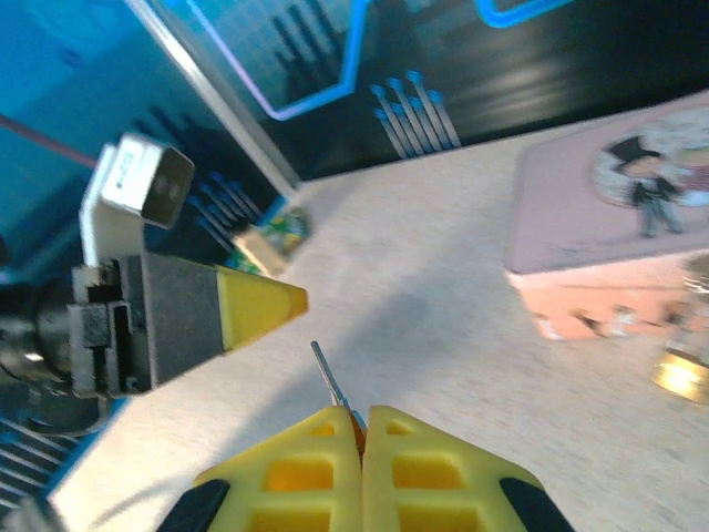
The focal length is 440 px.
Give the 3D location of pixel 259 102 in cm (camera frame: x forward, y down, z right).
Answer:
(86.6, -33.7, -19.3)

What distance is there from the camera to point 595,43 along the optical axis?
504mm

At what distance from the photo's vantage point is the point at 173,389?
65.2 centimetres

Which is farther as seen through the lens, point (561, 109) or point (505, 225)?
point (561, 109)

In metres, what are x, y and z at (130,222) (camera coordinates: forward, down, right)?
(0.237, -0.027, -0.124)

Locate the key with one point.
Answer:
(330, 377)

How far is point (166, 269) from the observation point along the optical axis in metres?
0.187

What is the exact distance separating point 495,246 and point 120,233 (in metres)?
0.379

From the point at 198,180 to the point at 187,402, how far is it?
452 millimetres

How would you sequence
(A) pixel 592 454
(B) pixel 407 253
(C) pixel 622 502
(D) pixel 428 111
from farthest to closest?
(D) pixel 428 111, (B) pixel 407 253, (A) pixel 592 454, (C) pixel 622 502

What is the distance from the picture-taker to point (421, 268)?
1.737 ft

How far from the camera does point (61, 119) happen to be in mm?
692

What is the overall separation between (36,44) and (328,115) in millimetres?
471

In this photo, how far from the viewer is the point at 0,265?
227 mm

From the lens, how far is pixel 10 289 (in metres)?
0.229

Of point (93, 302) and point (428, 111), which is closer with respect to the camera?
point (93, 302)

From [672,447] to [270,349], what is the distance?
1.459ft

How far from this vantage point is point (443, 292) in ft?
1.574
